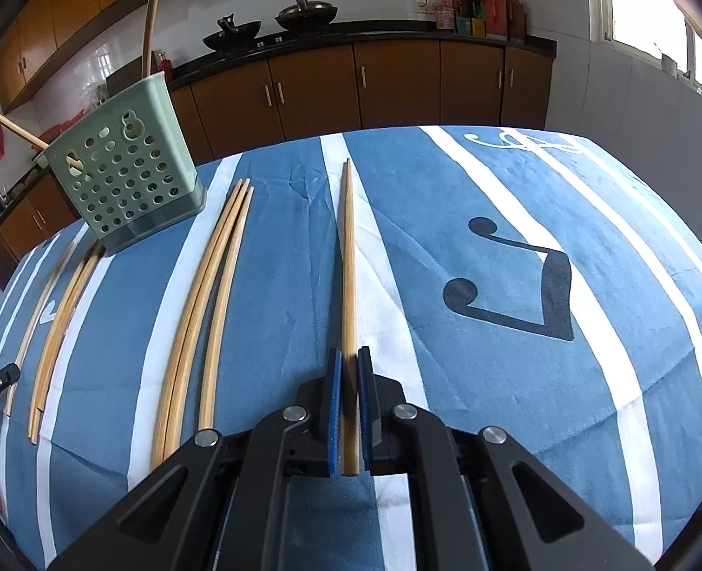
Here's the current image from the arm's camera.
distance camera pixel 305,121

Pixel 305,121 has a depth from the camera of 119.2 centimetres.

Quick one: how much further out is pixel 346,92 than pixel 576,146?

Subtracting the depth of pixel 576,146 from that of pixel 346,92 gives 79.9 centimetres.

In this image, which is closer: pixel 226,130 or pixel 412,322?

The nearer to the camera, of pixel 226,130 and pixel 412,322, is pixel 412,322.

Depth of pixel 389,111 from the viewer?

The estimated depth of pixel 389,111 from the camera is 120.5 centimetres.

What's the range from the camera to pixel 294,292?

The camera's distance to pixel 294,292 comes out to 16.8 centimetres.

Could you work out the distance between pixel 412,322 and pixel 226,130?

The distance of pixel 412,322 from pixel 226,130 is about 140.4 centimetres.

